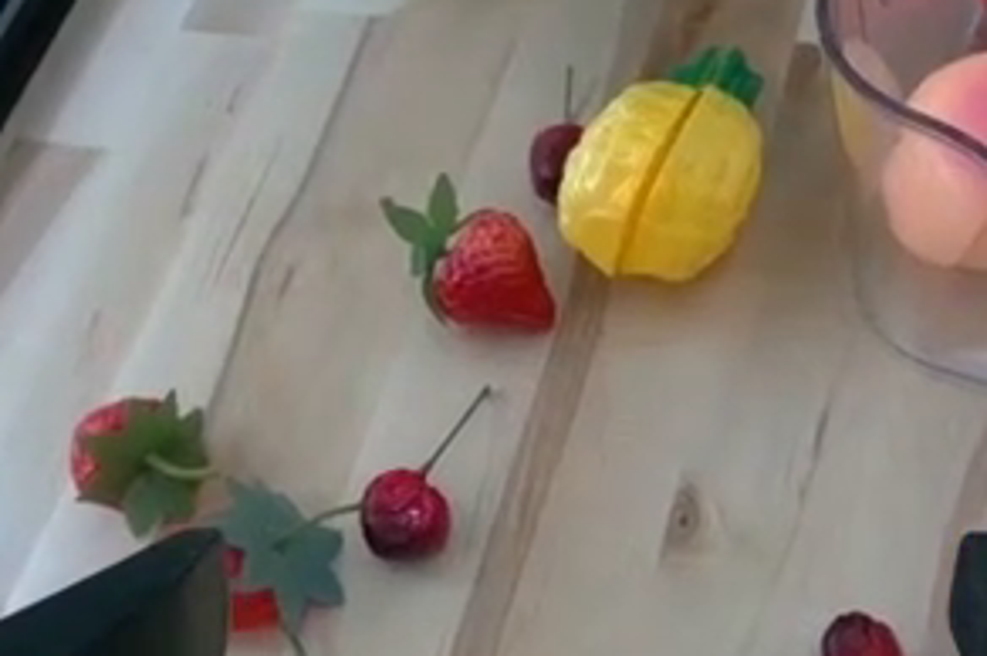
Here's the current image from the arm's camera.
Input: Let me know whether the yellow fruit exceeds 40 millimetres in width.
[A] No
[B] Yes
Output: B
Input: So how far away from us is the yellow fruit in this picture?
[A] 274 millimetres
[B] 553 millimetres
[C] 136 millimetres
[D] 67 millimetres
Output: A
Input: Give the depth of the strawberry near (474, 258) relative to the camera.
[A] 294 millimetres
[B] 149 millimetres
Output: A
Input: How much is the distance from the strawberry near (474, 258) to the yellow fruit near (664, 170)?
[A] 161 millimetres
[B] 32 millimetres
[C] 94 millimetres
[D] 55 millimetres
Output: D
